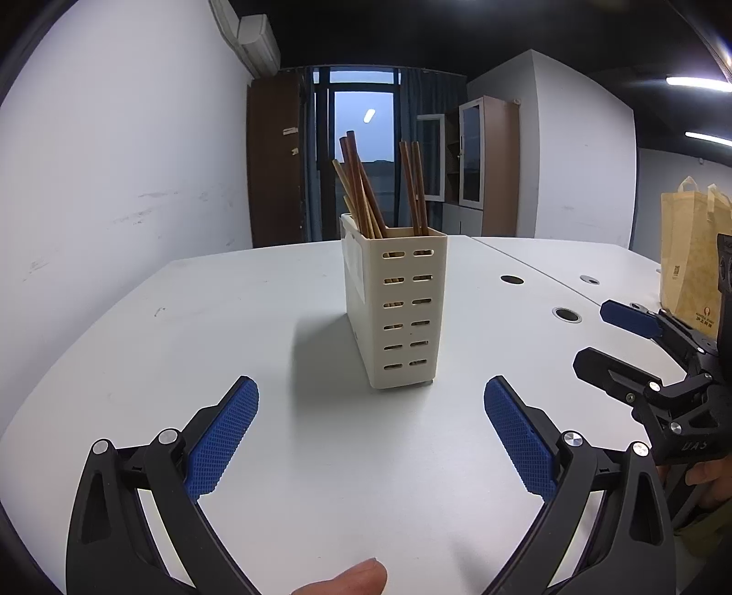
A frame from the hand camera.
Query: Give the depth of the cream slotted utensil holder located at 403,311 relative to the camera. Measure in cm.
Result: Depth: 25.8 centimeters.
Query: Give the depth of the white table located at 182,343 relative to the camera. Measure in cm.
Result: Depth: 37.1 centimeters.
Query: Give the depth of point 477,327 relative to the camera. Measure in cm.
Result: Depth: 40.9 centimeters.
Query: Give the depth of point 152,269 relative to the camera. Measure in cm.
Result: Depth: 78.0 centimeters.
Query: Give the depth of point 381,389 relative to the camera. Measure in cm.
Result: Depth: 30.1 centimeters.
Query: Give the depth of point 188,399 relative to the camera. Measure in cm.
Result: Depth: 26.7 centimeters.
